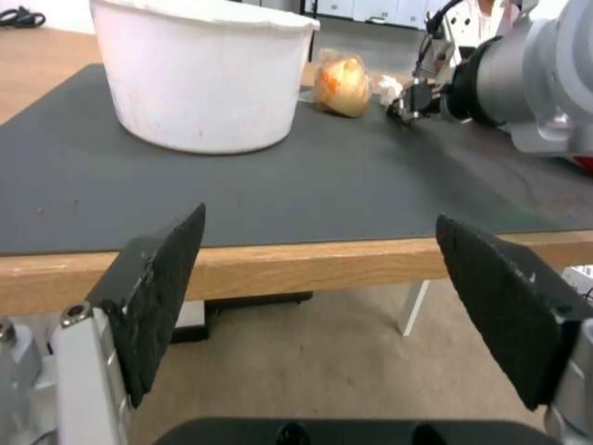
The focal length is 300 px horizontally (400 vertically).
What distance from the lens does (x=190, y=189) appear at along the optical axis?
0.812ft

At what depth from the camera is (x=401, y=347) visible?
125.5cm

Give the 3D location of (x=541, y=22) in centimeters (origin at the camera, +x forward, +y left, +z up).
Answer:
(25.2, -20.7, 12.8)

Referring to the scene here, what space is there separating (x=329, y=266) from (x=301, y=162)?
12.5 centimetres

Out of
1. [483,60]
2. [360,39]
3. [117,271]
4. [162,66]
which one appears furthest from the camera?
[360,39]

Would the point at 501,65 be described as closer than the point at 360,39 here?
Yes

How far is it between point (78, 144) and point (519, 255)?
33.2 cm

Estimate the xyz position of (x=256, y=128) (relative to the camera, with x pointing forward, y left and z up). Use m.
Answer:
(0.297, 0.040, 0.071)

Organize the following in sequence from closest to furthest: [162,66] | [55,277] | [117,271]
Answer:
[117,271]
[55,277]
[162,66]

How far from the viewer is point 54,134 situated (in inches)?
11.07

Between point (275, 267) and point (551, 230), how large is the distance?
261 millimetres

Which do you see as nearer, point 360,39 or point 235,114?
point 235,114

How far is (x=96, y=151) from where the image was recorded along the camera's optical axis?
0.27 m

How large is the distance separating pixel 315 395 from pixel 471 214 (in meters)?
0.92

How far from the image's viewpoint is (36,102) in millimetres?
328

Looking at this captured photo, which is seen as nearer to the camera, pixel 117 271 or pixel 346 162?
pixel 117 271

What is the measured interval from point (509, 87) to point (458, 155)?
121mm

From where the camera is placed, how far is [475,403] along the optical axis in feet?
3.69

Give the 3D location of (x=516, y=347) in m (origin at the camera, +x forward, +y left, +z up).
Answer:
(0.087, -0.064, -0.027)

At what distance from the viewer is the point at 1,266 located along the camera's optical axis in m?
0.17

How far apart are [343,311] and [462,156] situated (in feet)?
3.35

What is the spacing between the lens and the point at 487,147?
1.435ft

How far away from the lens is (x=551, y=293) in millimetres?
81
